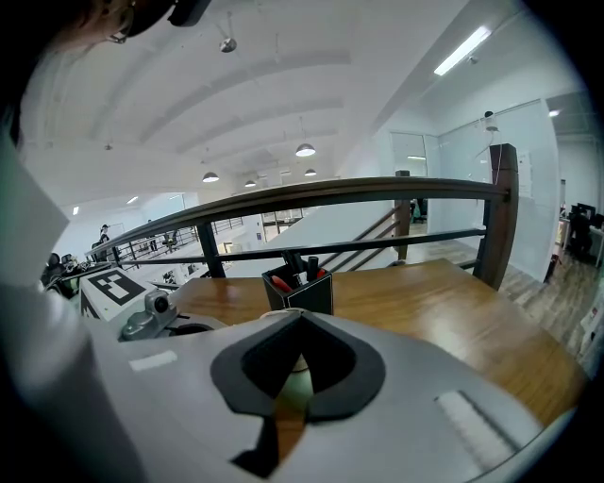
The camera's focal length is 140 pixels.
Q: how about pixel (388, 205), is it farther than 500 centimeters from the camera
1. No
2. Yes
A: 1
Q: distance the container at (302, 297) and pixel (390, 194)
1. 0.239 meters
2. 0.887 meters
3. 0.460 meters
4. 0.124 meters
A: 3
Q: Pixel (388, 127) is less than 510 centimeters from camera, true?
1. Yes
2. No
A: 1
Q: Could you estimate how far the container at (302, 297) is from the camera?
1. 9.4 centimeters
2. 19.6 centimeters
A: 2
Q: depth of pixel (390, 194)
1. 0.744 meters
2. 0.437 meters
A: 2
